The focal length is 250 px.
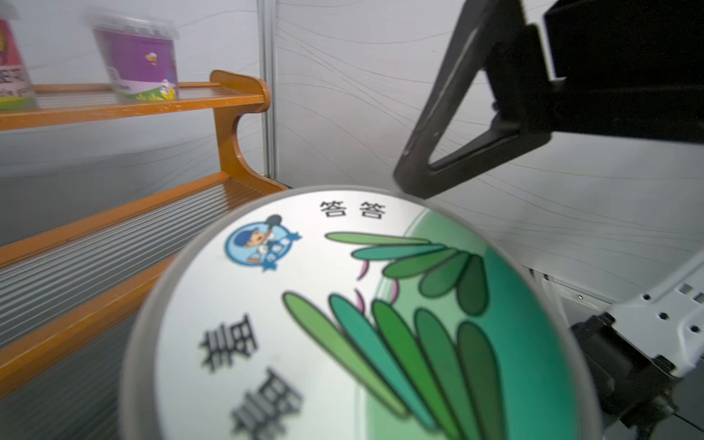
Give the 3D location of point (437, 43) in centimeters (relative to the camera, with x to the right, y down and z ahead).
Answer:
(18.0, -31.9, 49.6)

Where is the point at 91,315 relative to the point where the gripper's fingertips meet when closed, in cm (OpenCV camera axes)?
(-20.5, 2.7, 10.2)

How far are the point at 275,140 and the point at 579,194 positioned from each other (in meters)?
0.75

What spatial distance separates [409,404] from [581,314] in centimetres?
64.1

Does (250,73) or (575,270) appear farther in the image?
(250,73)

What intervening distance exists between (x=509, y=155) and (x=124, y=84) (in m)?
0.31

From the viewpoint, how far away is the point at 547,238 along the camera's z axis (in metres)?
0.54

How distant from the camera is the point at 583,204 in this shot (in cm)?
48.4

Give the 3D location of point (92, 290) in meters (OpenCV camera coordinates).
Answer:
(-0.232, 0.067, 0.224)

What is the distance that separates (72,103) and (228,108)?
0.18 meters

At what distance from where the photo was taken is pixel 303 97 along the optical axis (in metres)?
0.68

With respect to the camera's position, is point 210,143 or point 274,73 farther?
point 274,73

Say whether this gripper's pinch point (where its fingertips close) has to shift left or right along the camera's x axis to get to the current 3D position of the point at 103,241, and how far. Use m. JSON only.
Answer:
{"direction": "left", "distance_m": 0.268}

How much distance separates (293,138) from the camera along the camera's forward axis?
2.433 ft

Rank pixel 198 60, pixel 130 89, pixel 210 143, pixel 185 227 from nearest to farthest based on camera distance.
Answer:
pixel 130 89 → pixel 185 227 → pixel 198 60 → pixel 210 143

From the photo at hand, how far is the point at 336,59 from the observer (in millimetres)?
601

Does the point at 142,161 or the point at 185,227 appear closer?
the point at 185,227

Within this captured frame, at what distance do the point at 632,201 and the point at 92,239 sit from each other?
824mm

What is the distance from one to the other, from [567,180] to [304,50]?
646mm

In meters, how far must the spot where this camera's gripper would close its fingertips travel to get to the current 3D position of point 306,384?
0.03

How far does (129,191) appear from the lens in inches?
19.31

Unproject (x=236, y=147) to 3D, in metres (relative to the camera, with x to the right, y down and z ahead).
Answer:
(-0.178, -0.097, 0.395)

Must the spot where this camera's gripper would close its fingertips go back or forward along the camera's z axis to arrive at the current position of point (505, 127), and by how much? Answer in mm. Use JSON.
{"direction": "forward", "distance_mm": 22}

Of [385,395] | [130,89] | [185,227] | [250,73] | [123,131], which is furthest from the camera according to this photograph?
[250,73]

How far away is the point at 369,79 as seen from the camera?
1.906ft

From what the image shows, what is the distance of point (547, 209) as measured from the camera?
514mm

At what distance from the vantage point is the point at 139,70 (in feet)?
0.73
